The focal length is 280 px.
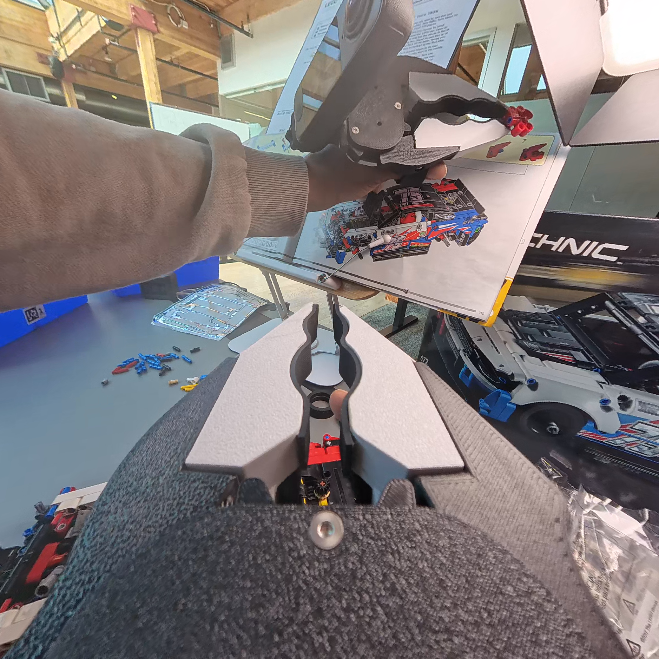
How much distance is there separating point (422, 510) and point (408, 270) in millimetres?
298

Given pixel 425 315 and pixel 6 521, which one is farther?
pixel 425 315

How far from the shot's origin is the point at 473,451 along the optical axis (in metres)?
0.07

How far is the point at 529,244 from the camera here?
286 millimetres

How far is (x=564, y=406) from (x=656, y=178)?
348.3cm

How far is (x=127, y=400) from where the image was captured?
1.218ft

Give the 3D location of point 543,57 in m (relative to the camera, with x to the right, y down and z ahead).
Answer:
(0.154, -0.195, 0.205)

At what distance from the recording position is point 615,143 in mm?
236

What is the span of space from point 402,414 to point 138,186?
0.23 metres

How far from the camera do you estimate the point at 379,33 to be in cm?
15.3

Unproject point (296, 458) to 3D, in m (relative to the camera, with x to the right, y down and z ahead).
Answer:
(-0.008, 0.033, 0.071)

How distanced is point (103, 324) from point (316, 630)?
0.68m

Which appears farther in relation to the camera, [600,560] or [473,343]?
[473,343]

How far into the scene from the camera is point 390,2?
144mm

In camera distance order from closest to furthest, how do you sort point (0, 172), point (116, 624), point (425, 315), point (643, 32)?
1. point (116, 624)
2. point (0, 172)
3. point (643, 32)
4. point (425, 315)

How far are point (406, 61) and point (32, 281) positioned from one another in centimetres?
32.5

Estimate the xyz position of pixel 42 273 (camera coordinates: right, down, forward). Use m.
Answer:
(-0.187, -0.037, 0.185)

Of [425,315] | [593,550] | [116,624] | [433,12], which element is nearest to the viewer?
[116,624]

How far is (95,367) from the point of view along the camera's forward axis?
1.406 ft

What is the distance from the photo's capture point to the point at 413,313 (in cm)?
249.6

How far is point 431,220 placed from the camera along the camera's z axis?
1.039 ft

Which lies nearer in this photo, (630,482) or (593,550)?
(593,550)

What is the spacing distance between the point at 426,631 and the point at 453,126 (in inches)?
12.20
